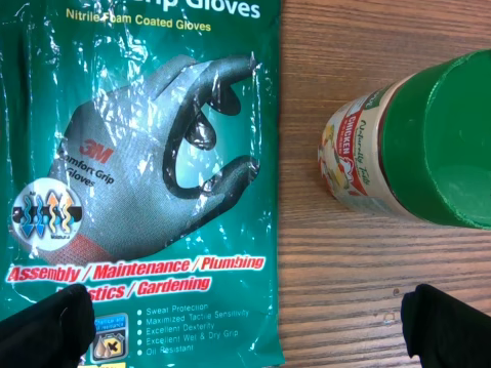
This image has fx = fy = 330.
**Question:** To decrease the gap between the lid and the green glove pack by moving only the lid, do I sweep it left or right in the image?
**Answer:** Left

**Question:** Would a gripper entering from the right border of the photo reach the green glove pack sooner than one entering from the left border?
**Answer:** No

**Question:** Suppose the lens faces south horizontally: is the lid more to the east or west of the image centre?
**Answer:** West

